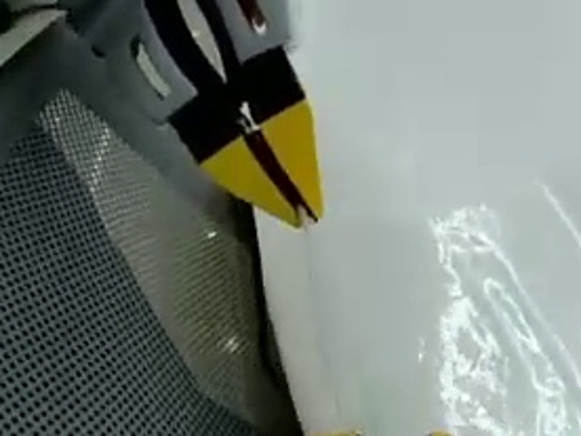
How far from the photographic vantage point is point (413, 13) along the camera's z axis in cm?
47.1

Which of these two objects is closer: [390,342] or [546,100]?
[390,342]

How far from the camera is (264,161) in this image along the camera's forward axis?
159 millimetres

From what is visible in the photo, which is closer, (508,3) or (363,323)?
(363,323)

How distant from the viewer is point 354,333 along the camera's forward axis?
215 mm

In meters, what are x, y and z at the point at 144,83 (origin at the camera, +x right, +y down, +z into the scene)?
(-0.052, -0.045, 0.144)

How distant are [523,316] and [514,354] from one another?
0.075 ft

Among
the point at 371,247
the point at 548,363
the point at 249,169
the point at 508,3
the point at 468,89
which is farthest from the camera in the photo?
the point at 508,3

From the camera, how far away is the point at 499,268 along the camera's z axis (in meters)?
0.223

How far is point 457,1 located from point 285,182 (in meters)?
0.465

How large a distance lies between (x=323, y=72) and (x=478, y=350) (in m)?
0.289

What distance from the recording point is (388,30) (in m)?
0.441

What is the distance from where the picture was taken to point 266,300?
243 mm

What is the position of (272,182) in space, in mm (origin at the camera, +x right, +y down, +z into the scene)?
(-7, -13, 161)

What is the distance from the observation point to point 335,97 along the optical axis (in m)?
0.361

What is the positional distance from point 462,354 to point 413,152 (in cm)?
15.3

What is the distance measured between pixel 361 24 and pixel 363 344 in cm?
38.1

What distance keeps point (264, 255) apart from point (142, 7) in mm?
160

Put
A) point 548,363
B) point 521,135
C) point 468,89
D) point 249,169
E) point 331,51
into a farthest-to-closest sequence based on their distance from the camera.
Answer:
1. point 331,51
2. point 468,89
3. point 521,135
4. point 548,363
5. point 249,169

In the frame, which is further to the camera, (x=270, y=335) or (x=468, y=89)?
(x=468, y=89)

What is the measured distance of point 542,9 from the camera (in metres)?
0.455

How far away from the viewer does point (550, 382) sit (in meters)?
0.174

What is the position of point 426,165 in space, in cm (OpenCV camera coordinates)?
(9.1, -3.6, 28.9)
